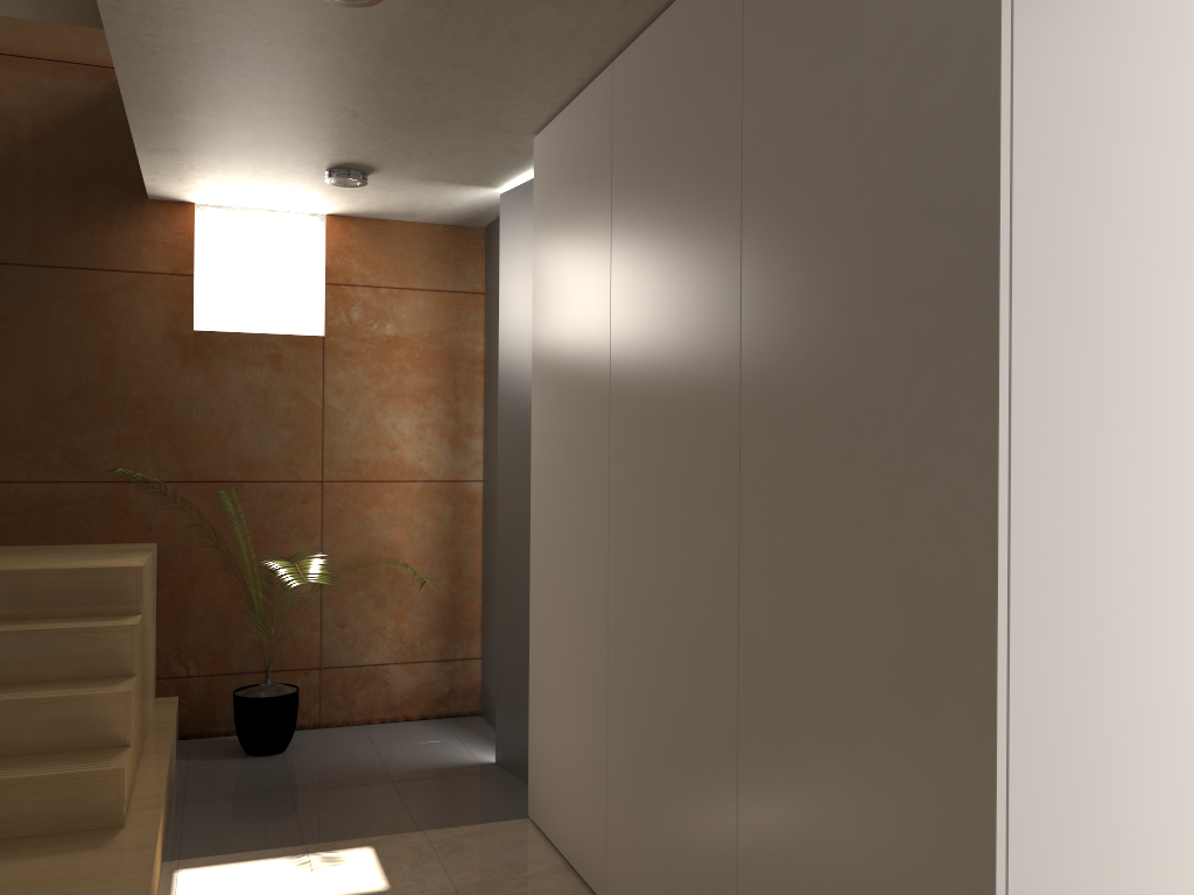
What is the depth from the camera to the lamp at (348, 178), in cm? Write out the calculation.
Edge pixels: (324, 175), (367, 178)
Physical size parallel to the image plane: about 18.1 cm
Size in pixels = sqrt((367 - 324)^2 + (178 - 175)^2) = 43 px
Focal length: about 1030 px
Depth = focal length * physical size / size in pixels = 1030 * 18.1 / 43 = 433.6 cm
